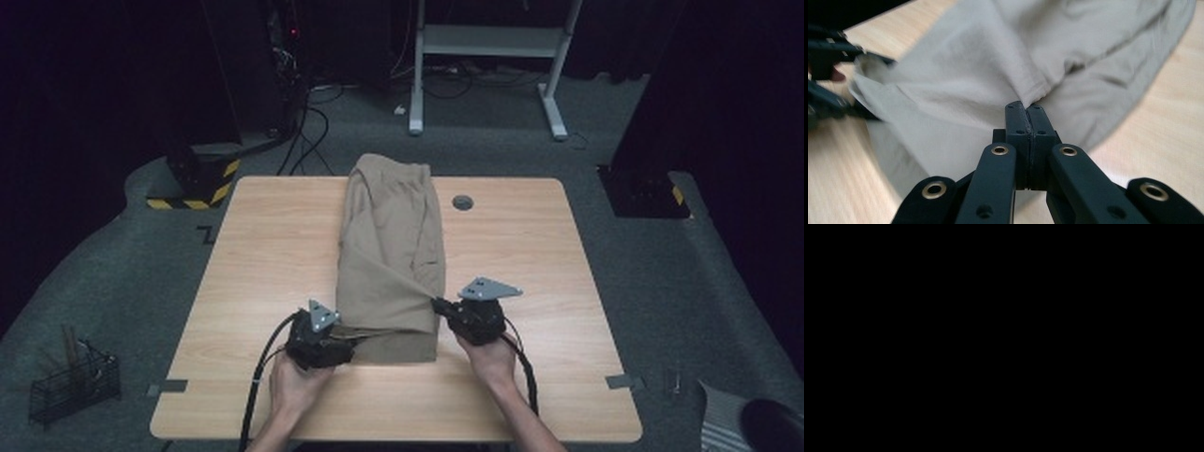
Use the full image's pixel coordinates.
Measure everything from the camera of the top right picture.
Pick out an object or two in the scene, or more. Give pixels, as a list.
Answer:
- trousers (1032, 56)

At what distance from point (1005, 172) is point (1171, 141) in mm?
173

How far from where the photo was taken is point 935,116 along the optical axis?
0.205m

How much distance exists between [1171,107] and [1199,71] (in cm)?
6.6

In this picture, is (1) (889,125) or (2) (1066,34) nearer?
(1) (889,125)

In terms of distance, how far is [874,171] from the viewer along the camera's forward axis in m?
0.183

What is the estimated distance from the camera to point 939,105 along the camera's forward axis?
209 millimetres

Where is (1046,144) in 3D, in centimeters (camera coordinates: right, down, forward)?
(1.6, 1.3, 8.2)

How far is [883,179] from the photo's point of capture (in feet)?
0.578

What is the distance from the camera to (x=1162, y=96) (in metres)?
0.198

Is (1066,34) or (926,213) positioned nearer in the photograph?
(926,213)

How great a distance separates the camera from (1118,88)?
207mm

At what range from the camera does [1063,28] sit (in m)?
0.267

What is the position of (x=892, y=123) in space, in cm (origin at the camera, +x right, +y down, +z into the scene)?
(-11.0, 1.2, 19.6)

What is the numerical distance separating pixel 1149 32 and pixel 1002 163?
29.0 cm

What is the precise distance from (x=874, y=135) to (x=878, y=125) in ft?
0.033

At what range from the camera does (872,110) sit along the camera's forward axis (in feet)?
0.631

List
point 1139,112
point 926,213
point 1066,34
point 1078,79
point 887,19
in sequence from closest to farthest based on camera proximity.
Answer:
1. point 926,213
2. point 1139,112
3. point 1078,79
4. point 1066,34
5. point 887,19
